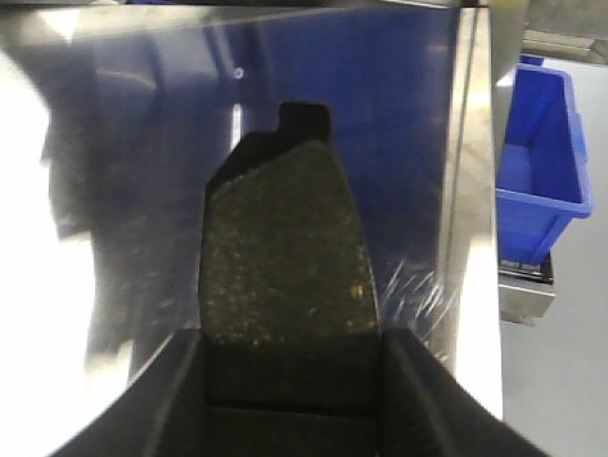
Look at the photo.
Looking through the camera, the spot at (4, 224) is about 47.8cm away.
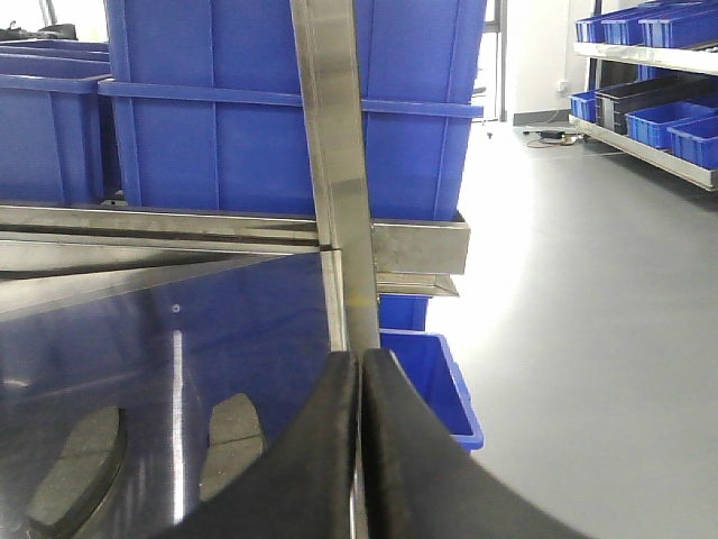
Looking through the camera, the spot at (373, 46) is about 68.3cm away.
